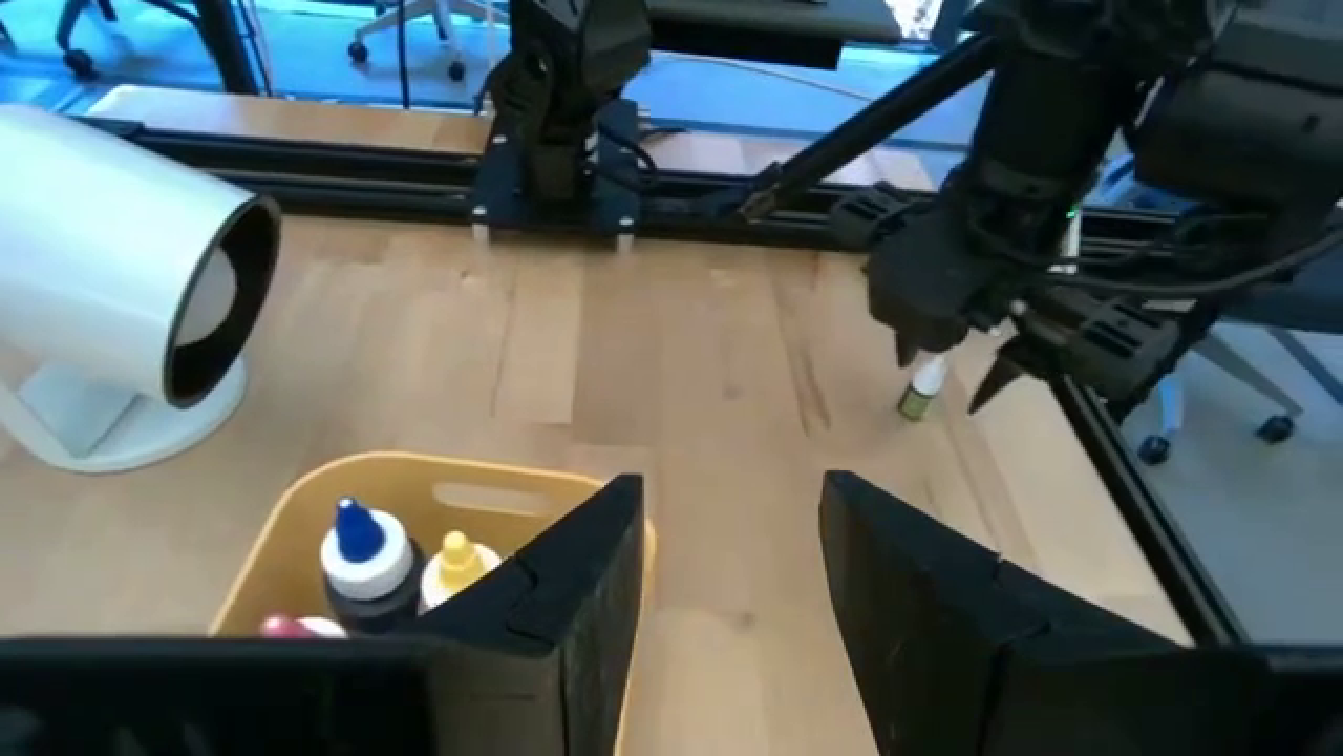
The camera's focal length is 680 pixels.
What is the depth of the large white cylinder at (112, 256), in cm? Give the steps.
Real size: about 9.5 cm
Edge pixels: (73, 364), (150, 153)
Size in the image = sqrt((150 - 73)^2 + (364 - 153)^2) = 225 px
Distance = focal length * real size / size in the image = 680 * 9.5 / 225 = 28.7 cm
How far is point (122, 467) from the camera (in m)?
0.340
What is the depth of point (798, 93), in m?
2.426
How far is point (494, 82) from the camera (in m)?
0.462
